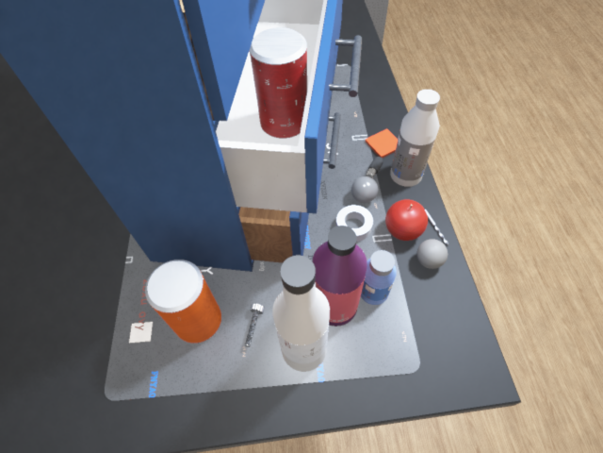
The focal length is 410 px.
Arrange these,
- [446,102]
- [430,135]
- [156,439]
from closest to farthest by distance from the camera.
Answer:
[156,439] → [430,135] → [446,102]

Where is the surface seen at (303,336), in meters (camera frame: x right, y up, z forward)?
(0.002, -0.111, 0.415)

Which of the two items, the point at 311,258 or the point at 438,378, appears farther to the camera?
the point at 311,258

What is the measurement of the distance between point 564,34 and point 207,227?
2.309 metres

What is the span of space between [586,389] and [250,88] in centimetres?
123.6

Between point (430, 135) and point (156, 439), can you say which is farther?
point (430, 135)

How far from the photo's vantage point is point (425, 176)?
702 millimetres

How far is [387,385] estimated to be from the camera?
20.55 inches

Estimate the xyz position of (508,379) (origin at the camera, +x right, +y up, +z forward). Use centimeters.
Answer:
(26.2, -19.4, 52.2)

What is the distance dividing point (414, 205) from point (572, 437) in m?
0.958

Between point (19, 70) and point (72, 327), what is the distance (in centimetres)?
36.8

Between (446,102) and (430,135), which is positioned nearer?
(430,135)

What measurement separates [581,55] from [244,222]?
7.121 feet

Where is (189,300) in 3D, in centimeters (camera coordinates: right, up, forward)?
(-12.5, -8.3, 46.1)

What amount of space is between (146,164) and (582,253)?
4.873 ft

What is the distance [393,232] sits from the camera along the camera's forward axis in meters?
0.609

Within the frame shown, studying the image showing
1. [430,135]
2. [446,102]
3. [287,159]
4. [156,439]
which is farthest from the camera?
[446,102]

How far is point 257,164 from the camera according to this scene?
427mm

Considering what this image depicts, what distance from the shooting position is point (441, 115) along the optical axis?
1771 mm

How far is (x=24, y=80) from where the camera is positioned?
350 mm

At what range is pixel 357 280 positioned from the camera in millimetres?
458

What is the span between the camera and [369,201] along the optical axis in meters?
0.656

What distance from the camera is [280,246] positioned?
0.569m
